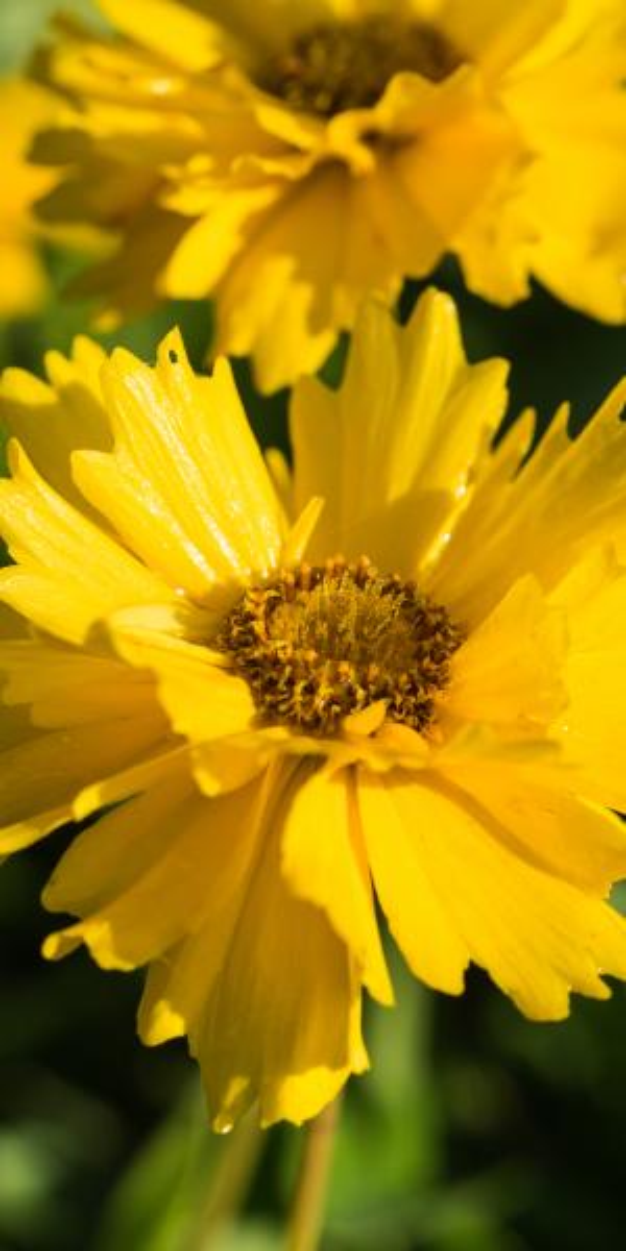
- Estimate the dark disc floret seen at (341, 645)'s real width, not how big it looks in the image.
- 1.5 cm.
- How wide is the shaded petal seen at (259, 980), for grasping purposes?
- 1.2 cm.
- In this picture, how far from the camera is the green stem seen at (228, 1185)?
Options: 11.7 cm | 19.0 cm
- 19.0 cm
